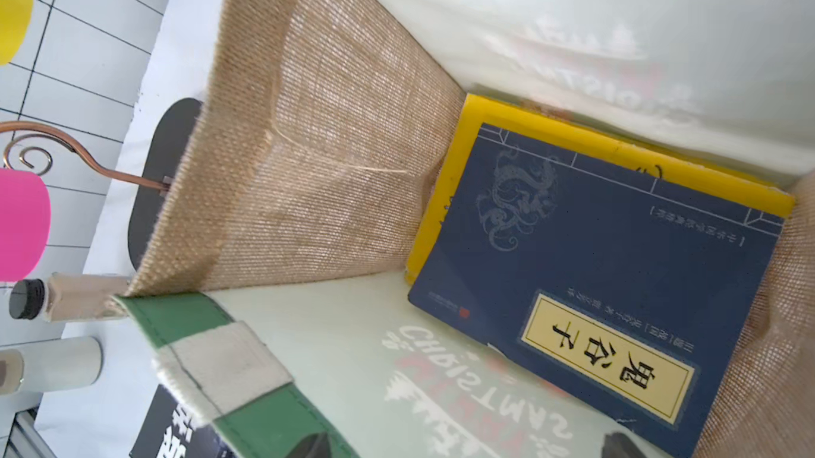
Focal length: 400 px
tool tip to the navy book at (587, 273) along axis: 0.15 meters.
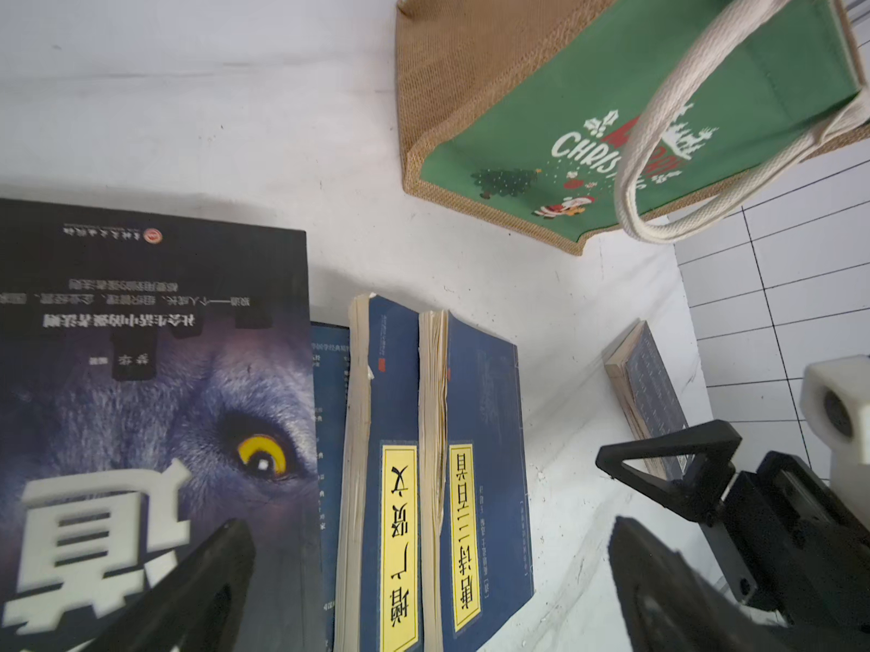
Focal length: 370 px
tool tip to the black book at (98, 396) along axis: 0.05 meters.
